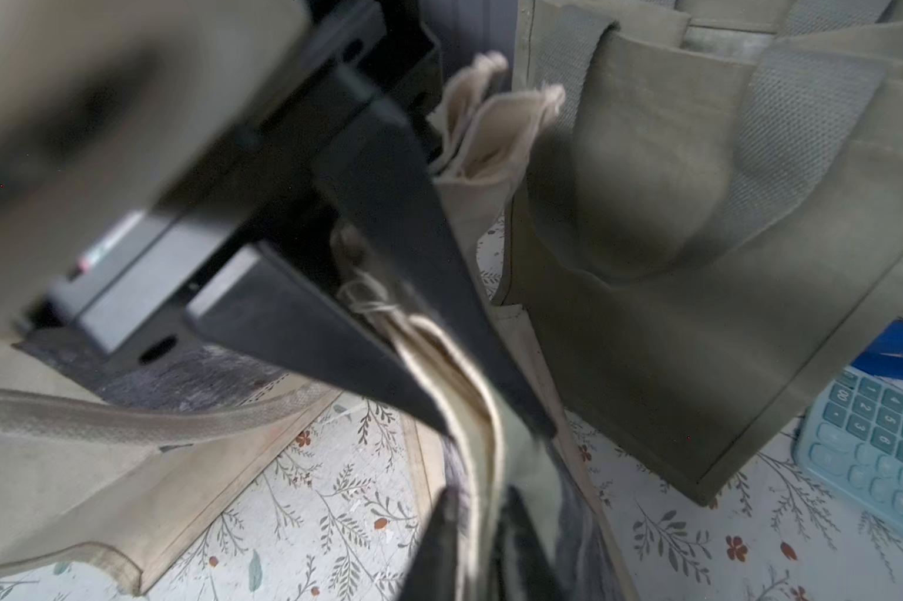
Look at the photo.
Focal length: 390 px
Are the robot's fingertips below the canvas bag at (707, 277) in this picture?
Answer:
Yes.
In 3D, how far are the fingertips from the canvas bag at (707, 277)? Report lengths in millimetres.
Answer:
Something like 189 millimeters.
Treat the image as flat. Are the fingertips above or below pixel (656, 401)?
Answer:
In the image, the fingertips are below pixel (656, 401).
